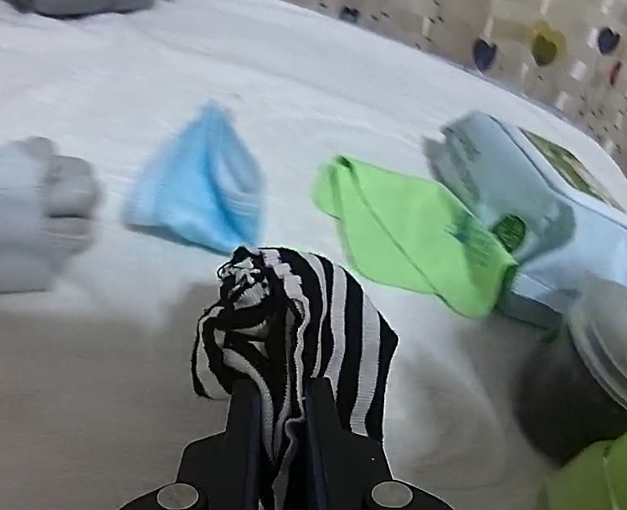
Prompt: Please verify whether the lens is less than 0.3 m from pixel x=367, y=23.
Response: no

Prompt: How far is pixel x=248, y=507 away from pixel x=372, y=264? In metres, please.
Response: 0.183

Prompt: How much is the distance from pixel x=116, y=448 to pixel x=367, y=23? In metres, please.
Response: 0.697

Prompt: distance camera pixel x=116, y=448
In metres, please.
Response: 0.143

